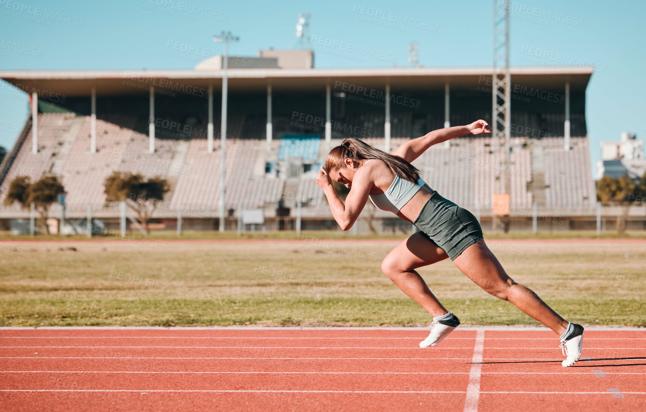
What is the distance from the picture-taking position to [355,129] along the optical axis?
177 ft

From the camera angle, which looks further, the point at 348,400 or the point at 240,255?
the point at 240,255

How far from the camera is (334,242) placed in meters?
31.6

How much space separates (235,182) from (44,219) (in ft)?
47.5

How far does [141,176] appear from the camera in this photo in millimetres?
42604

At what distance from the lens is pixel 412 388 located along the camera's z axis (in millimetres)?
4738

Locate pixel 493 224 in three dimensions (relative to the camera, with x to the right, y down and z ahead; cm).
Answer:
(1023, 114, 3902)

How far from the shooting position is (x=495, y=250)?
78.5ft

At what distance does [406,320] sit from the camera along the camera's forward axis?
8152 millimetres

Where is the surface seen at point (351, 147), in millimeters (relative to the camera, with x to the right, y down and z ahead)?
(224, -455, 5021)

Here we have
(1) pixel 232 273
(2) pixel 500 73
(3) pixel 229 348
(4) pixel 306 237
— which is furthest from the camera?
(2) pixel 500 73

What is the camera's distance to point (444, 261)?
71.6 feet

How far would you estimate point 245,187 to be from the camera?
4982cm

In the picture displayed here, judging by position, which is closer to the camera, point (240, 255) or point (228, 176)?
point (240, 255)

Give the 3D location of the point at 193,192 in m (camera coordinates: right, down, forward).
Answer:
(-9.90, -1.02, 49.64)

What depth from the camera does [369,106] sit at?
182 feet

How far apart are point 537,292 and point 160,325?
6876 millimetres

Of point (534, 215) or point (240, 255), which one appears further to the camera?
point (534, 215)

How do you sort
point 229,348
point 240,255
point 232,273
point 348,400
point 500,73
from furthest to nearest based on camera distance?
point 500,73 > point 240,255 > point 232,273 > point 229,348 > point 348,400

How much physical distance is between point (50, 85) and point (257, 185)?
2113 centimetres

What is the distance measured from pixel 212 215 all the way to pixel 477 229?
4071cm

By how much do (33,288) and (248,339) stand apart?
762 centimetres

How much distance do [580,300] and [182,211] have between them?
3778 cm
